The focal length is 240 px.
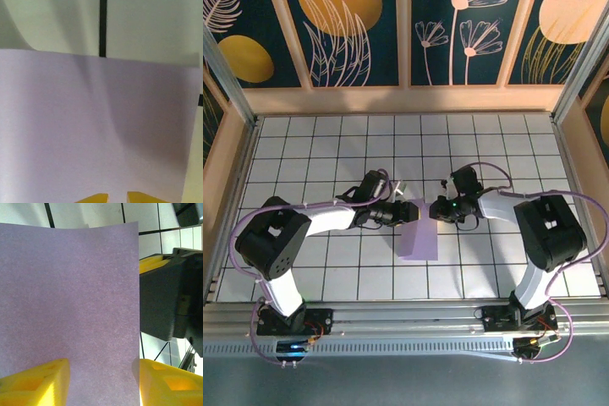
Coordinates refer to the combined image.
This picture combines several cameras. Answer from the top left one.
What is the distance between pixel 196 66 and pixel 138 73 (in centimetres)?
2.2

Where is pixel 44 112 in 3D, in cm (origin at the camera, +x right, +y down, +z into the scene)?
(-3.0, 0.6, 12.7)

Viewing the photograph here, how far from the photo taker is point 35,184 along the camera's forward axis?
142 mm

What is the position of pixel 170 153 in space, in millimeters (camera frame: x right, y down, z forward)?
(25, 19, 86)

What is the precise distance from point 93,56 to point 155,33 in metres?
0.029

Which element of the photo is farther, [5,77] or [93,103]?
[5,77]

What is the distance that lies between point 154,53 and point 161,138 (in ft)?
0.101

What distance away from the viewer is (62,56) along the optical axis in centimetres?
11.4

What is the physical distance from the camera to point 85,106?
0.356 feet

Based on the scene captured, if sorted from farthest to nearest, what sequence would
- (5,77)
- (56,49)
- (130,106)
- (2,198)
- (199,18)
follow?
(2,198) → (5,77) → (56,49) → (130,106) → (199,18)

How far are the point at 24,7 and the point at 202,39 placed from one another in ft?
0.302

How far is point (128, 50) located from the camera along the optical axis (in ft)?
0.299

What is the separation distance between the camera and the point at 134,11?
0.087 m

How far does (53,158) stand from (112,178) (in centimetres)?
3.9

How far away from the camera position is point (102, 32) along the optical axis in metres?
0.098

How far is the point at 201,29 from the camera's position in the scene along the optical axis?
0.242 ft

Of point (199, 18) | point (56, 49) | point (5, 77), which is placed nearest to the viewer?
point (199, 18)

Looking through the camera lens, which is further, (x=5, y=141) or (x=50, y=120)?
(x=5, y=141)

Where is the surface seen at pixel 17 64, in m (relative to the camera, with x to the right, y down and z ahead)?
(-0.046, -0.020, 0.136)

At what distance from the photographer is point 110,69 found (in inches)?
3.83

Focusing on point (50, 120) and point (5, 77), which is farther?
point (5, 77)

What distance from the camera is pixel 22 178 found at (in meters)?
0.150
